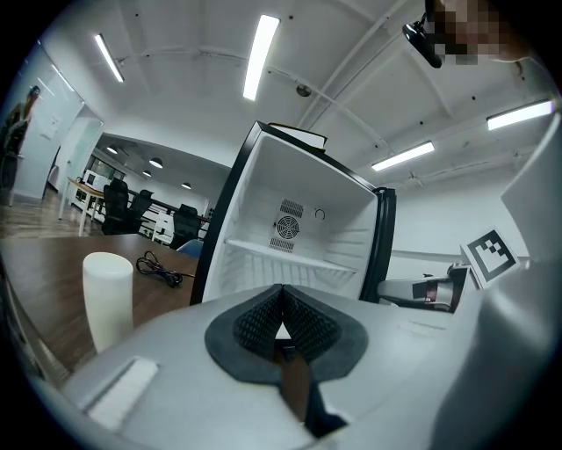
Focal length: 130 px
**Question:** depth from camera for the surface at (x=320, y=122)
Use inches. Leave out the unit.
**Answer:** 80.6

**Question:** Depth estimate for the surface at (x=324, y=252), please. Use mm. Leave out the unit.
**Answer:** 490

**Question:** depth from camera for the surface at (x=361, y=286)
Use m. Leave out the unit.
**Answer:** 0.307

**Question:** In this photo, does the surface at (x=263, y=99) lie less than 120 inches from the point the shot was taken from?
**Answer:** Yes.

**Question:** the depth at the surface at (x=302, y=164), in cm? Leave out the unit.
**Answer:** 31.0

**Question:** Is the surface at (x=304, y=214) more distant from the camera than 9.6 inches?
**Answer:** Yes.

